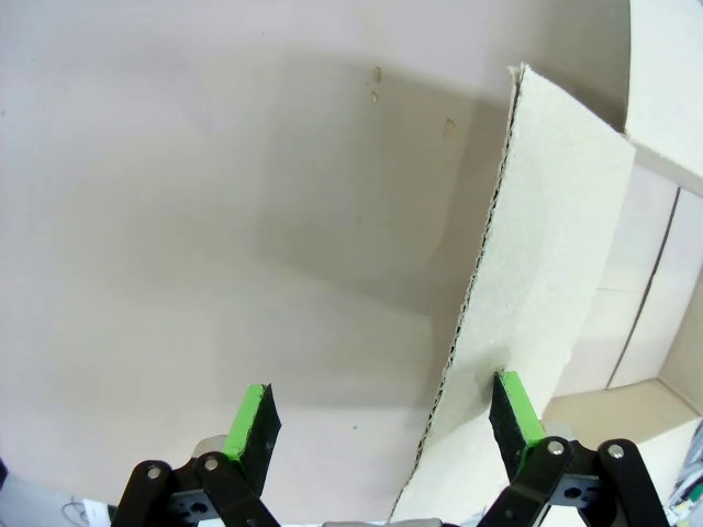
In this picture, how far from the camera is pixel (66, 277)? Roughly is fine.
Roughly 22 cm from the viewpoint.
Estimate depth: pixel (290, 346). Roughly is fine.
Maybe 28 cm.
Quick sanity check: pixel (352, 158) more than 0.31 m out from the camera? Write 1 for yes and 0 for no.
0
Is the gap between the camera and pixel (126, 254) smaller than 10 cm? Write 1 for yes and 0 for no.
0
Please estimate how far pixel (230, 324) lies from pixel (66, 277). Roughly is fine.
Roughly 12 cm in a straight line.
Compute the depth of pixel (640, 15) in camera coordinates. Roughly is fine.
The depth is 14 cm.
